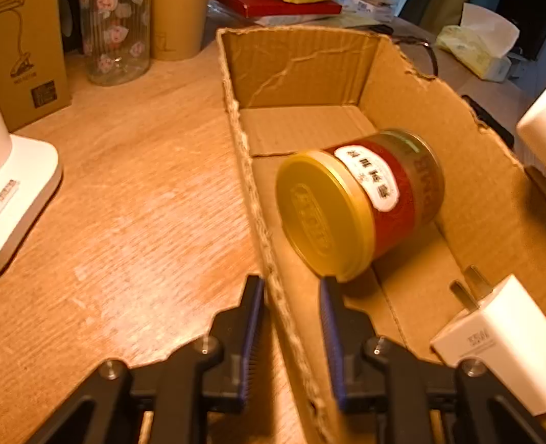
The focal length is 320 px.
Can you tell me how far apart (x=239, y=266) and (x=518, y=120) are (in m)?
0.442

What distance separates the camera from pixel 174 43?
0.254m

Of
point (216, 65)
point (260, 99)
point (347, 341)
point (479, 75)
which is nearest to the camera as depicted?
point (347, 341)

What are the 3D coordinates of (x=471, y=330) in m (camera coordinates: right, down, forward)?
(0.074, 0.042, 0.096)

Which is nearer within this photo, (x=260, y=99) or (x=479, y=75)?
(x=260, y=99)

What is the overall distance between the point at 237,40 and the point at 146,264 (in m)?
0.147

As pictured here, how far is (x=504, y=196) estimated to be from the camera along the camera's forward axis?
12.4cm

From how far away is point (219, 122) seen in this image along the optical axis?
21.2cm

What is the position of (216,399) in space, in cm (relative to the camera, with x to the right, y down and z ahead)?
(-1.4, 4.3, 6.7)

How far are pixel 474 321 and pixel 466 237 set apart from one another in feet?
0.240

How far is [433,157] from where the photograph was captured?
12.8 centimetres

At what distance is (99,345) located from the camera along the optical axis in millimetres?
111

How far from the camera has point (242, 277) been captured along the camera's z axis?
5.62 inches

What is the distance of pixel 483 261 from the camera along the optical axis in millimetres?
140

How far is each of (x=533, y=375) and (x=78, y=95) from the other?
1.122 feet

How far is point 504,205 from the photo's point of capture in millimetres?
125

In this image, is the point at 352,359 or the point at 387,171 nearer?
the point at 352,359

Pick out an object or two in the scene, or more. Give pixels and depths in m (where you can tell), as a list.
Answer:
- gold lid (359,203): 0.106 m
- flowered glass (114,26)
- torn cardboard box (484,164): 0.134 m
- wooden table (112,195): 0.159 m
- white plug adapter (507,346): 0.080 m
